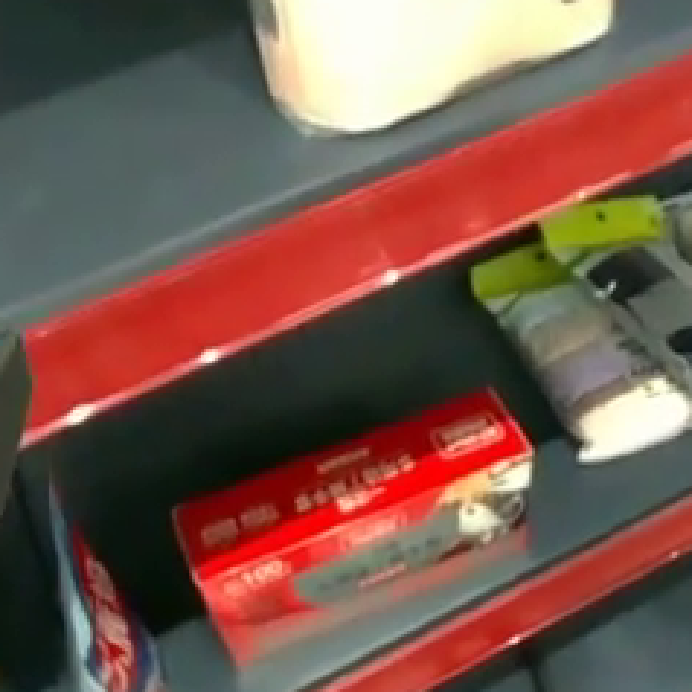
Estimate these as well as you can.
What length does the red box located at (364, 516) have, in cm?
Roughly 22.8 cm at its longest.
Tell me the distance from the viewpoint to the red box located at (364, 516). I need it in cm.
Looks like 59.8 cm.
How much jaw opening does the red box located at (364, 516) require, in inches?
Somewhere near 3.9 in.
